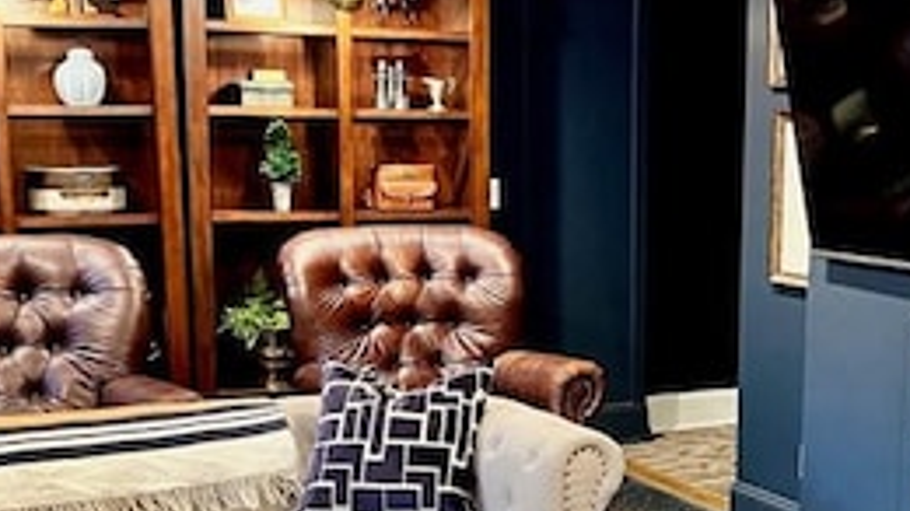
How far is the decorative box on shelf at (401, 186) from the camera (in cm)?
597.5
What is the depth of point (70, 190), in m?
5.41
